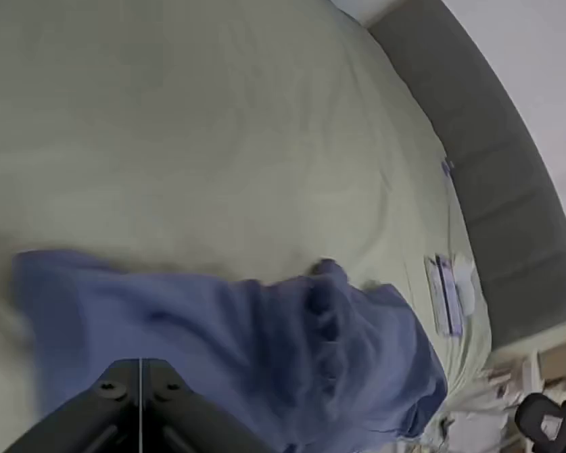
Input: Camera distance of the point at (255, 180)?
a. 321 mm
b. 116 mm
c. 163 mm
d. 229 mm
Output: a. 321 mm
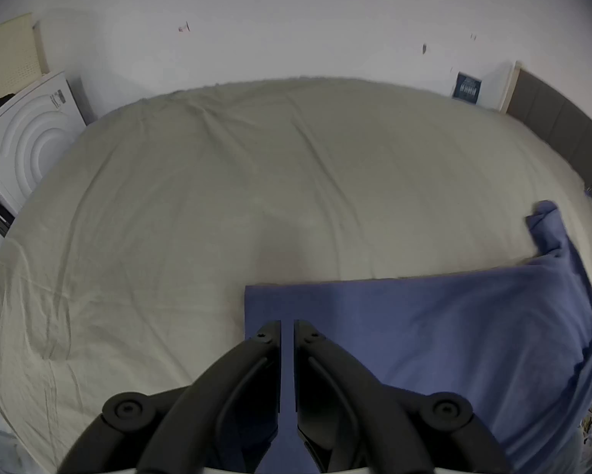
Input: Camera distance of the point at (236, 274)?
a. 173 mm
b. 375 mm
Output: a. 173 mm
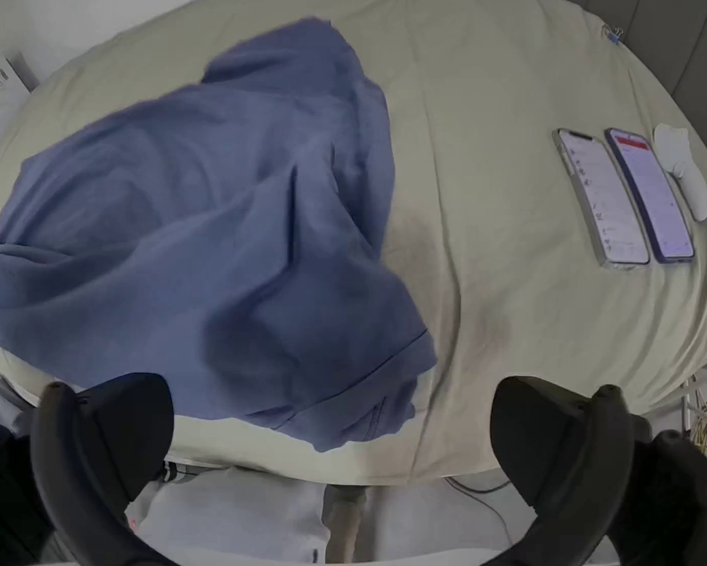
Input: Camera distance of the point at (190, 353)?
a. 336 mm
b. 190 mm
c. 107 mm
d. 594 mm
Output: b. 190 mm
